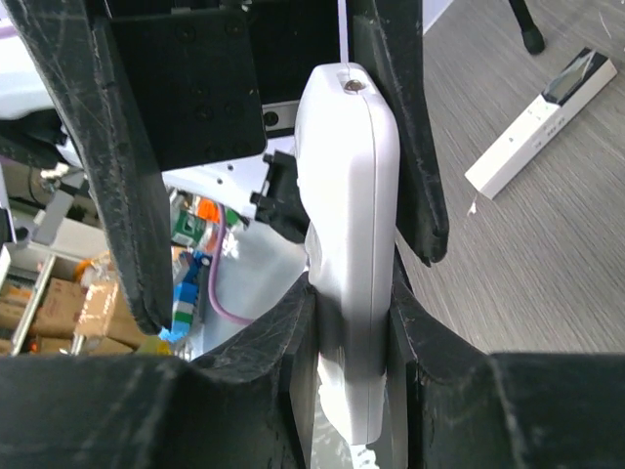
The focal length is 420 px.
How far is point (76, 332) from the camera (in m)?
2.948
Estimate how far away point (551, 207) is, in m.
0.361
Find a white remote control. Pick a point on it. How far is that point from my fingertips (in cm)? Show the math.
Where the fingertips would meet: pixel (354, 283), depth ≈ 14.9 cm
White remote control: pixel (347, 144), depth ≈ 9.3 cm
Forward = object depth − fingertip depth = 9.3 − 14.9 = -5.6 cm
Right of the fingertips ≈ 0.0 cm
Down from the fingertips ≈ -3.7 cm
Total distance = √(forward² + right² + down²) = √((-5.6)² + 0.0² + (-3.7)²) = 6.7 cm
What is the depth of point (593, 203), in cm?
33.5
